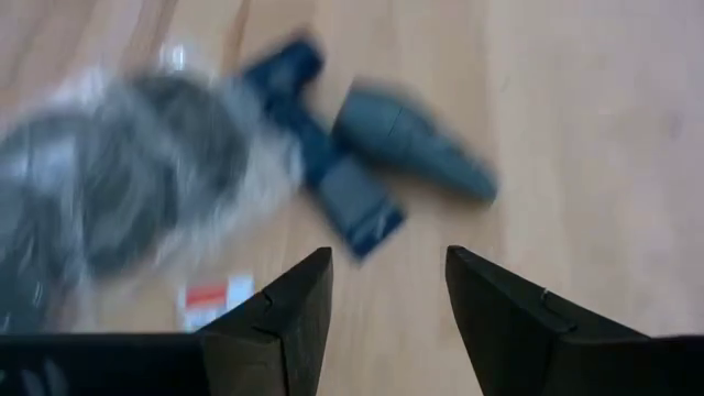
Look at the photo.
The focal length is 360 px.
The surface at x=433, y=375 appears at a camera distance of 0.195m.
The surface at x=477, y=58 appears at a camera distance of 0.285m.
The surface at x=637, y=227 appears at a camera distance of 0.259m.
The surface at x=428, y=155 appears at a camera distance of 0.200m.
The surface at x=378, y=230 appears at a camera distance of 0.211m.
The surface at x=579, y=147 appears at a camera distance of 0.274m.
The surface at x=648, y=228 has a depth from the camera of 0.262m.
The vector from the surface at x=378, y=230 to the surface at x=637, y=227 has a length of 0.200m.
